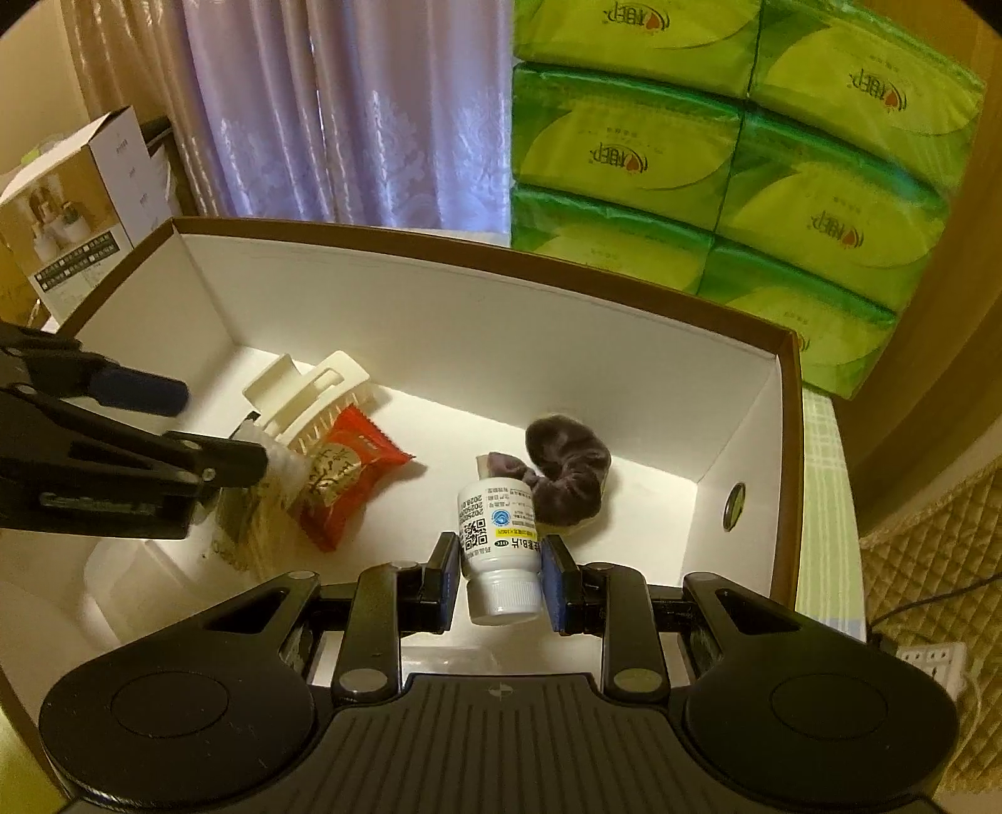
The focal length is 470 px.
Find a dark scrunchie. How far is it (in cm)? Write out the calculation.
Position in the image: (565, 450)
Edge pixels: (525, 437), (598, 510)
Apparent span = sqrt((598 - 525)**2 + (510 - 437)**2) = 103 px
Physical span ~ 4.9 cm
Depth = focal length * physical span / apparent span = 470 * 4.9 / 103 = 22.4 cm
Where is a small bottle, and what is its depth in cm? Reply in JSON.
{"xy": [499, 541], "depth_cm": 12.1}
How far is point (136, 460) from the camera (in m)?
0.114
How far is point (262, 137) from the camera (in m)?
1.008
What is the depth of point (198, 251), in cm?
23.1
